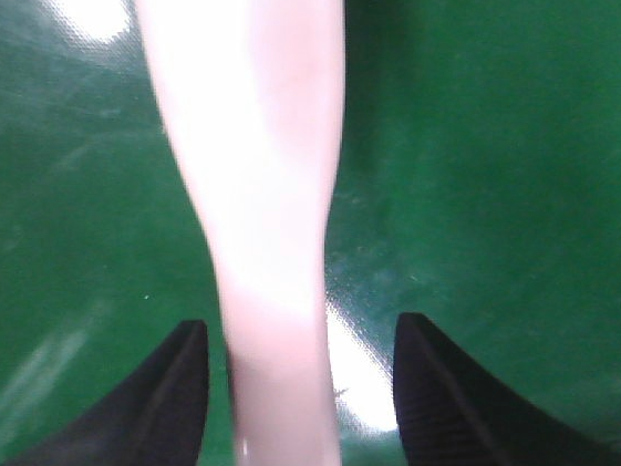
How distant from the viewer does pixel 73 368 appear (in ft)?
0.660

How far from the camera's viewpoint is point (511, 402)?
8.5 centimetres

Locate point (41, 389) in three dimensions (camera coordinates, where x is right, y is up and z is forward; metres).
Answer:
(-0.100, -0.058, 0.205)

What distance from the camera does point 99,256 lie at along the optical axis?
0.615ft

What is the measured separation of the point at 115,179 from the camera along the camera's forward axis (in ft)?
0.579

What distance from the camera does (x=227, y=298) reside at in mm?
118

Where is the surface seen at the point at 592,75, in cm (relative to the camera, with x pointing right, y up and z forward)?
(8.5, 4.8, 16.8)

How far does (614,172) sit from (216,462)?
180 mm

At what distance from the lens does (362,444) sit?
0.720 feet

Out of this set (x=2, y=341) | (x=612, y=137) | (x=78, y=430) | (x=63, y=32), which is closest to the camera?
(x=78, y=430)

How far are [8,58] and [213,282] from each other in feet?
0.308

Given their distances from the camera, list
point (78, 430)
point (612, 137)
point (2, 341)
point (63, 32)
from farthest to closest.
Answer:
point (2, 341) > point (612, 137) > point (63, 32) > point (78, 430)

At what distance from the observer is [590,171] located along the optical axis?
17.9 centimetres

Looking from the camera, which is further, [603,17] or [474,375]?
[603,17]

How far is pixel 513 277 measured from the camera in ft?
0.631

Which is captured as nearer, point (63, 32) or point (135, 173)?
point (63, 32)

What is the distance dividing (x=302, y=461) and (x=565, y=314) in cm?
12.1

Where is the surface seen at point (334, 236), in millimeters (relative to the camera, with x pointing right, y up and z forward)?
(8, -1, 186)

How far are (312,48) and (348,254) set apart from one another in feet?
0.317

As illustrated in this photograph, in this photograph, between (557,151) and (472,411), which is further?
(557,151)

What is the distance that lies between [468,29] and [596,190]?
2.70 inches

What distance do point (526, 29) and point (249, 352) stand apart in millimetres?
123

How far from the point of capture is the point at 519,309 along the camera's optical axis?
0.198m
